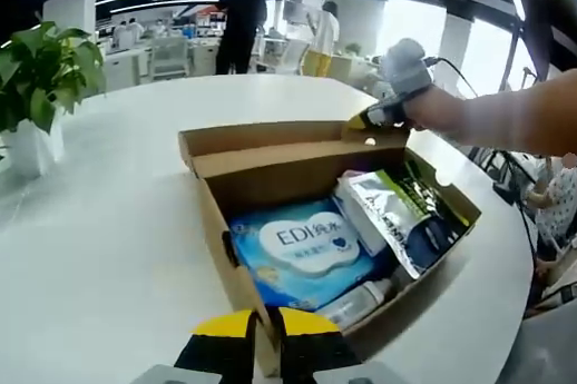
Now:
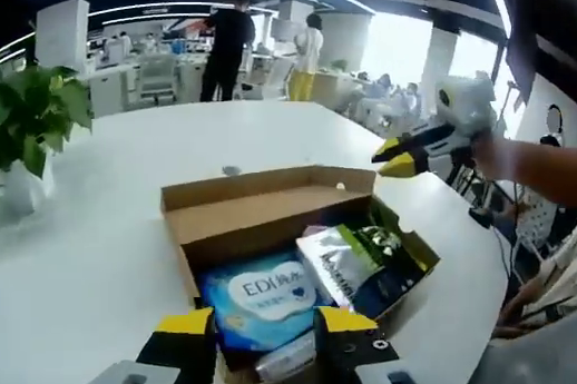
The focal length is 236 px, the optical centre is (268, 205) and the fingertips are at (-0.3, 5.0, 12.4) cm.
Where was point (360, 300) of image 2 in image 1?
[412, 246]
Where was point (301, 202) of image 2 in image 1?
[334, 149]
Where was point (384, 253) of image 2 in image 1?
[427, 202]
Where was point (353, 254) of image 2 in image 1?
[398, 199]
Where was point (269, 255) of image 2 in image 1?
[302, 204]
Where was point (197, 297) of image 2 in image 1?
[226, 234]
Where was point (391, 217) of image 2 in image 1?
[428, 169]
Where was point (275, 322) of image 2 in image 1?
[316, 275]
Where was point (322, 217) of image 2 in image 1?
[358, 164]
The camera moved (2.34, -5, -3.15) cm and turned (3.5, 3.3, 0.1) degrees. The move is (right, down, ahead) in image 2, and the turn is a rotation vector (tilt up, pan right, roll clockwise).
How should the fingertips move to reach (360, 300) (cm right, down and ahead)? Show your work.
Same point in image 1: (412, 246)
Lens distortion: too large to triangulate
Estimated depth ≈ 21.8 cm
Right of the camera ≈ 9.6 cm
Down from the camera ≈ 9.8 cm
From the fingertips = (right, down, depth) - fingertips = (9.6, 9.8, 21.8) - (-0.3, 5.0, 12.4) = (9.9, 4.8, 9.4) cm
Would closing now pinch that exact spot? no
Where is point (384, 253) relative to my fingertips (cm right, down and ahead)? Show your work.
Same point in image 1: (427, 202)
Lens distortion: too large to triangulate
Estimated depth ≈ 26.9 cm
Right of the camera ≈ 14.8 cm
Down from the camera ≈ 6.0 cm
From the fingertips = (right, down, depth) - fingertips = (14.8, 6.0, 26.9) - (-0.3, 5.0, 12.4) = (15.1, 1.0, 14.5) cm
Would closing now pinch that exact spot? no
